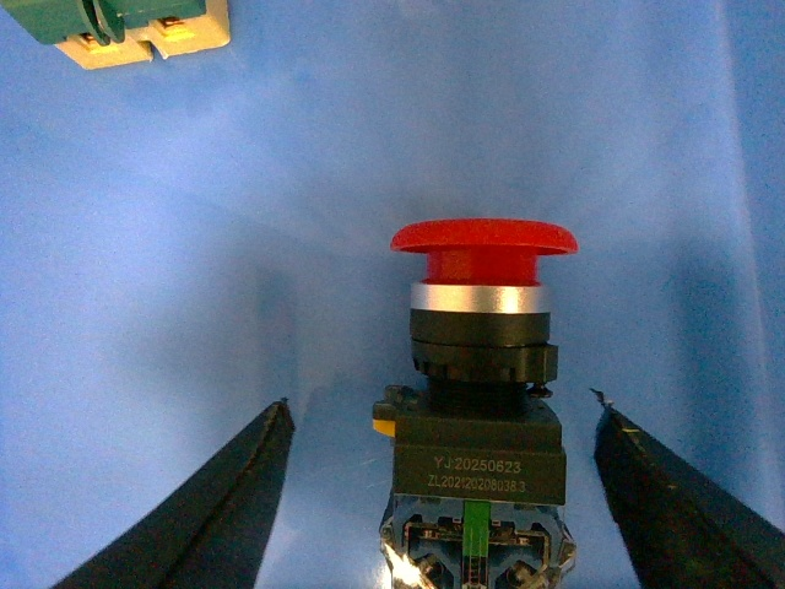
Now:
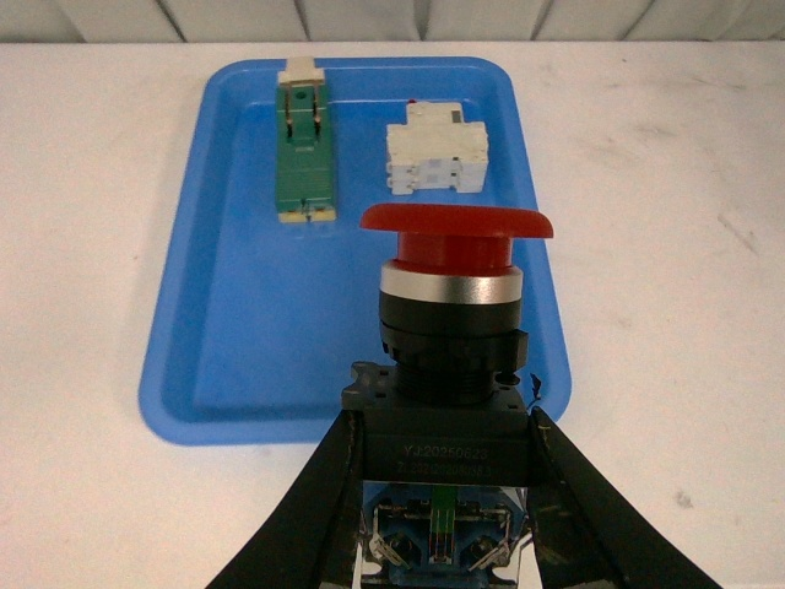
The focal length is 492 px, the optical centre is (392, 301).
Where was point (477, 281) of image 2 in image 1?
moved
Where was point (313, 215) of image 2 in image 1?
[157, 37]
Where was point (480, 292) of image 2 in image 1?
moved
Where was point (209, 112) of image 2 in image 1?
out of view
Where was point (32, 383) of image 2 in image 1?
out of view
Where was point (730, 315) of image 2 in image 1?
out of view
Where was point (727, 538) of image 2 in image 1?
out of view
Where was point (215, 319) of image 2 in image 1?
out of view
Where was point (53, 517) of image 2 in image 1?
out of view
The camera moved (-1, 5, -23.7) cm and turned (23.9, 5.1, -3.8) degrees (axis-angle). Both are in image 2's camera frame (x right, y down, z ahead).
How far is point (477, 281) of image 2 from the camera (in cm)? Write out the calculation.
In image 1: it moved, so can't triangulate
Estimated depth: about 8.9 cm
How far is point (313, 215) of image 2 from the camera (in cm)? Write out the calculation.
In image 1: (157, 37)
Lens distortion: small
With the camera's turn undone = (157, 37) rotated by (-23.9, -5.1, 3.8) degrees = (145, 244)
Shift in x = 145 - 313 = -168 px
Pixels from centre = 145 - 392 = -247 px
Depth = (focal length * move right - pixels from centre * move ahead) / shift = (492 * (-1) - (-247) * (-23.7)) / (-168) = (-492 - 5853.9) / (-168) = -6345.9 / (-168) = 37.8 cm
